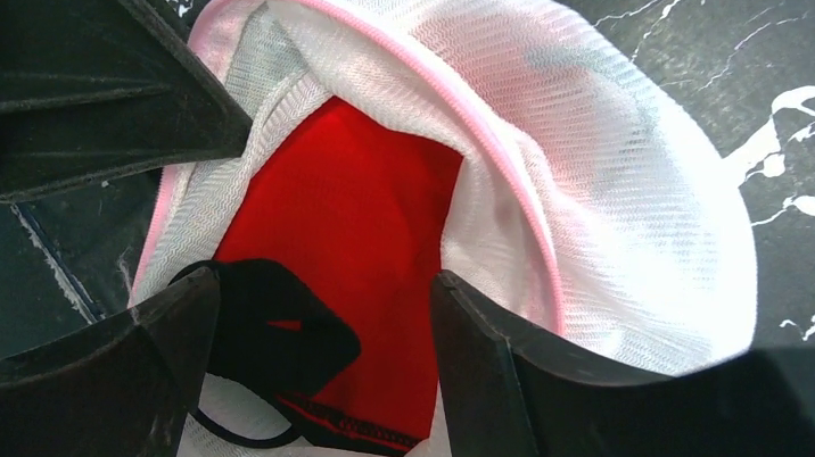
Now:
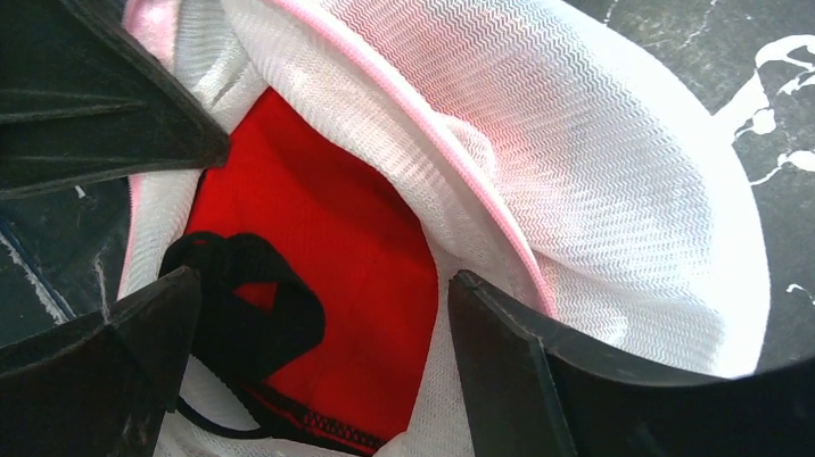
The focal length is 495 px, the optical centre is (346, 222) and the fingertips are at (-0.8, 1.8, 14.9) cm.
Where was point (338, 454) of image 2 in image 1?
[371, 456]
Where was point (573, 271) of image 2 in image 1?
[589, 286]
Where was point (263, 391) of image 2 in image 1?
[297, 400]
